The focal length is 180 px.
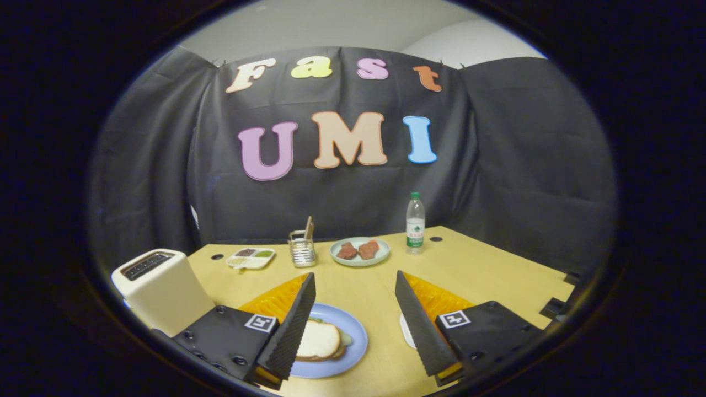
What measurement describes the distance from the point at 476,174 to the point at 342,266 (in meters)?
1.025

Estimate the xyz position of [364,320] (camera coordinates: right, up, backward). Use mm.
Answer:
(14, -254, -285)

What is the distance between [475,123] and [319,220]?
3.967 ft

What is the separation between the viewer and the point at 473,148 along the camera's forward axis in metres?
0.927

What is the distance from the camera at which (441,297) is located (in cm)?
9.4

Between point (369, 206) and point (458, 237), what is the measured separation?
0.457 meters

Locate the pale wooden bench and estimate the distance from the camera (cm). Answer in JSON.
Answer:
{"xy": [485, 269], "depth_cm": 38.8}

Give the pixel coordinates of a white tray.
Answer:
[406,332]

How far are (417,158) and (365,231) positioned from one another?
0.532 meters

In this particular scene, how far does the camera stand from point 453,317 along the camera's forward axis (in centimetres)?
6.3

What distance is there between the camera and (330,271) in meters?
0.490

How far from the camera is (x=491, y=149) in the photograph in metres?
0.840

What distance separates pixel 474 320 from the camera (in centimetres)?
5.6

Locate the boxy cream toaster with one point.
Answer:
(160, 289)

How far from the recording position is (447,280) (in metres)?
0.383

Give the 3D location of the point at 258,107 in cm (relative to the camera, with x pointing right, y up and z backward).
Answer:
(-51.9, 58.8, -70.5)

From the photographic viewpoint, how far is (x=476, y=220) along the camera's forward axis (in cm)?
99.2

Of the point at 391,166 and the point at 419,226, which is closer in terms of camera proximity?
the point at 419,226

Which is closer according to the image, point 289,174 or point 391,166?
point 289,174

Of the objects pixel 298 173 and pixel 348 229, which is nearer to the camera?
pixel 298 173

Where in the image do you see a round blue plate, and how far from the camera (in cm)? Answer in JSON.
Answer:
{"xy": [353, 337], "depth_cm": 21.9}

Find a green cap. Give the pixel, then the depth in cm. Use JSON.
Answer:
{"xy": [416, 196], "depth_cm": 56.3}
